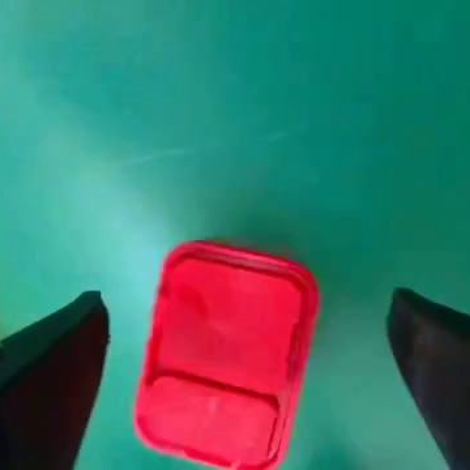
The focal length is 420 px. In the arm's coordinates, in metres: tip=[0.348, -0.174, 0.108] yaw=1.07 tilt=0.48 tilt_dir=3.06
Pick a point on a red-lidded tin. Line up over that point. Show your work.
Red-lidded tin: at (226, 353)
Spot straight below the gripper: (254, 309)
Offset right in the picture ~ -0.008 m
Offset up in the picture ~ -0.012 m
Picture right, in the arm's axes = (cos(yaw), sin(yaw)) = (cos(1.07), sin(1.07)) = (0.480, 0.877)
Picture up, in the arm's axes = (-sin(yaw), cos(yaw)) = (-0.877, 0.480)
Move = offset right * picture right + offset up * picture up = -0.008 * (0.480, 0.877) + (-0.012) * (-0.877, 0.480) = (0.007, -0.013) m
Goal = tip + move = (0.348, -0.174) + (0.007, -0.013) = (0.355, -0.187) m
Length of the move = sqrt(0.007**2 + (-0.013)**2) = 0.015 m
Lined up already (within 0.02 m)? 0.015 < 0.02, so yes
